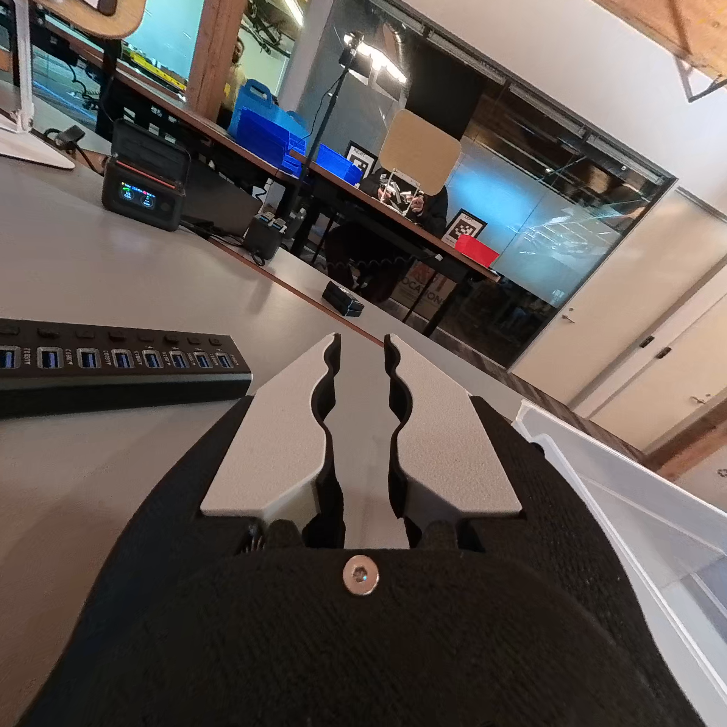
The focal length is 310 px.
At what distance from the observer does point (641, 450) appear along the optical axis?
4057 mm

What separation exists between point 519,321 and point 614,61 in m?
2.412

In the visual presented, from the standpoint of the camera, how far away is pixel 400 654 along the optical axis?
42mm

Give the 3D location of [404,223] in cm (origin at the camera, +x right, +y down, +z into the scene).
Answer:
(19.9, -68.7, 149.4)

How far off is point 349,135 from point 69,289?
3.983 meters

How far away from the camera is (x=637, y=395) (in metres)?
3.751

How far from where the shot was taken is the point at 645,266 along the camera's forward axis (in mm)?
3257

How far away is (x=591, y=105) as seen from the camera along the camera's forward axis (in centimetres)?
283.4

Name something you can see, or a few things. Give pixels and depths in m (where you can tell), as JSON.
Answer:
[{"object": "clear bin", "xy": [629, 492]}, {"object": "table", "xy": [117, 255], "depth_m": 0.286}, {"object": "hub", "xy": [117, 373], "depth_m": 0.155}]

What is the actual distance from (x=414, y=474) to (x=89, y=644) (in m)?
0.061

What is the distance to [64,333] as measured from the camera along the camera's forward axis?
0.524ft

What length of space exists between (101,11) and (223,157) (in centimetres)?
156.1

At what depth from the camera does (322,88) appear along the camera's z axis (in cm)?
325.6

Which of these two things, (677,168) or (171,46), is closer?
(677,168)

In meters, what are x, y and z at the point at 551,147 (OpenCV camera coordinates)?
(1.902, -2.185, 3.080)

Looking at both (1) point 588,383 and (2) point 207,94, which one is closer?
(2) point 207,94

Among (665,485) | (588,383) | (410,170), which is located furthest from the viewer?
(588,383)

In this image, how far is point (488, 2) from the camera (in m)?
2.703
